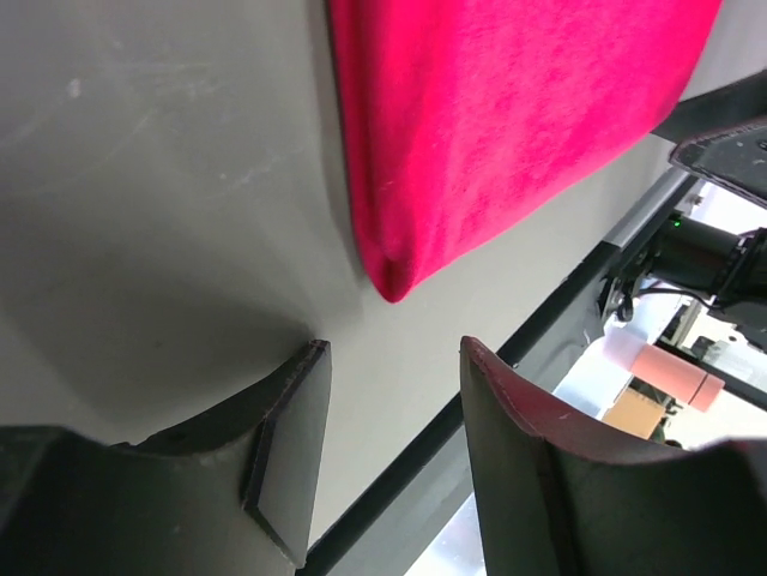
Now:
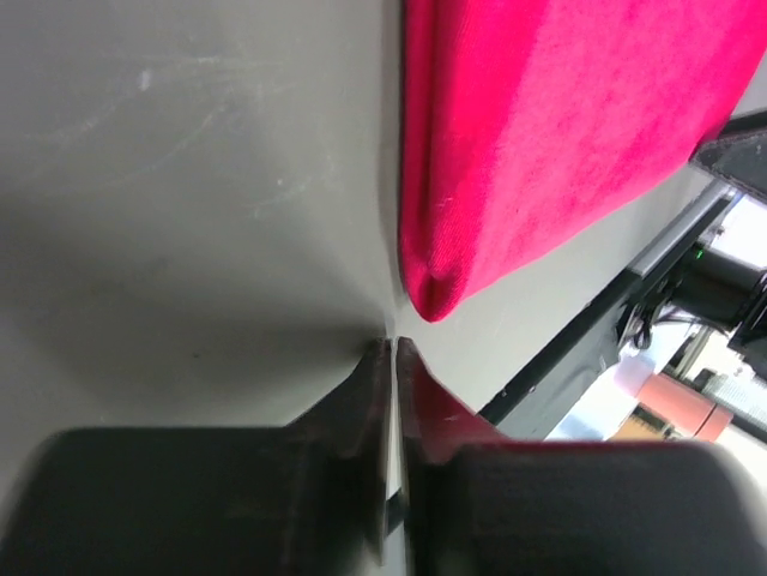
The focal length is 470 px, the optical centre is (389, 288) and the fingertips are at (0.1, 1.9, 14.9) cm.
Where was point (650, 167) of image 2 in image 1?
[606, 140]
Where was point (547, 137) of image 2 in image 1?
[485, 117]
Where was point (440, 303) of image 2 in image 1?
[398, 283]
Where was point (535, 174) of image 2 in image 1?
[478, 154]
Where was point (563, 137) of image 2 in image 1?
[504, 116]
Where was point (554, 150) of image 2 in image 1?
[495, 130]
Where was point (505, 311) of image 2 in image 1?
[476, 288]
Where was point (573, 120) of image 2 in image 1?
[512, 100]
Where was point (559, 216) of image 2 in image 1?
[511, 193]
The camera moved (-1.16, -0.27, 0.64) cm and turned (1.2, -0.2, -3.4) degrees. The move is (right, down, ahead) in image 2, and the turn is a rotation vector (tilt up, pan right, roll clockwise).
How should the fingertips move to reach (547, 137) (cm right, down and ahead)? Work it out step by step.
In image 1: (485, 117)
Lens distortion: small
Corrected for the turn = (485, 117) rotated by (-1.2, 0.2, 3.4) degrees = (496, 134)
Parallax in x = 496 - 547 = -51 px
Pixels from centre = 496 - 389 = 107 px
Depth = (focal length * move right - pixels from centre * move ahead) / parallax = (470 * (-1.16) - 107 * 0.64) / (-51) = (-545.2 - 68.48) / (-51) = -613.68 / (-51) = 12.0 cm
Right of the camera = (x - centre x) * depth / focal length = (547 - 389) * 12.0 / 470 = 4.0 cm
Down from the camera = (y - centre y) * depth / focal length = (137 - 288) * 12.0 / 470 = -3.9 cm
Offset = (right, down, depth) - fingertips = (4.0, -3.9, 12.0) - (0.1, 1.9, 14.9) = (3.9, -5.8, -2.9) cm
Between the fingers? no
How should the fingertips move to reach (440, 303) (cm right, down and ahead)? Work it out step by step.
In image 1: (398, 283)
Lens distortion: small
Corrected for the turn = (398, 283) rotated by (-1.2, 0.2, 3.4) degrees = (400, 293)
Parallax in x = 400 - 440 = -40 px
Pixels from centre = 400 - 389 = 11 px
Depth = (focal length * move right - pixels from centre * move ahead) / parallax = (470 * (-1.16) - 11 * 0.64) / (-40) = (-545.2 - 7.04) / (-40) = -552.24 / (-40) = 13.8 cm
Right of the camera = (x - centre x) * depth / focal length = (440 - 389) * 13.8 / 470 = 1.5 cm
Down from the camera = (y - centre y) * depth / focal length = (303 - 288) * 13.8 / 470 = 0.4 cm
Offset = (right, down, depth) - fingertips = (1.5, 0.4, 13.8) - (0.1, 1.9, 14.9) = (1.4, -1.5, -1.1) cm
Between the fingers? maybe
